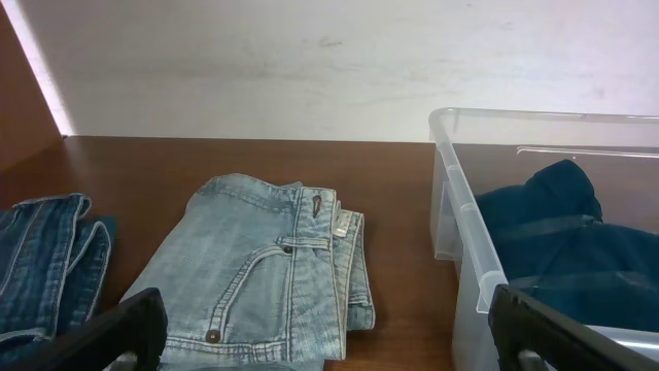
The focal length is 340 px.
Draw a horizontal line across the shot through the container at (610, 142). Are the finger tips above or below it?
Below.

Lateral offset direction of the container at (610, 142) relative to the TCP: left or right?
Right.

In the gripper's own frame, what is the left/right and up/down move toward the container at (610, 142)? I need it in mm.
287 millimetres right, then 37 millimetres down.

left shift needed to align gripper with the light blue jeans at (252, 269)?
Yes.

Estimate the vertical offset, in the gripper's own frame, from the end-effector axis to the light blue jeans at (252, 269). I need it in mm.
125 millimetres down.

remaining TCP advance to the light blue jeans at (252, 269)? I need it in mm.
Roughly 164 millimetres.

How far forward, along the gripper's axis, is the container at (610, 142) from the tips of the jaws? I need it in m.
Roughly 0.255 metres.

